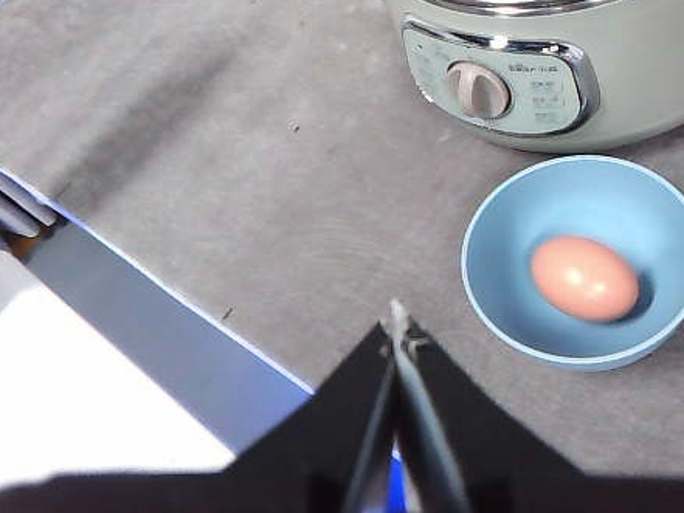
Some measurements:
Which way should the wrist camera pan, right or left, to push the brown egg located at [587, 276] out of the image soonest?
left
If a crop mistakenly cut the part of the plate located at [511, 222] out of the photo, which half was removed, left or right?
right
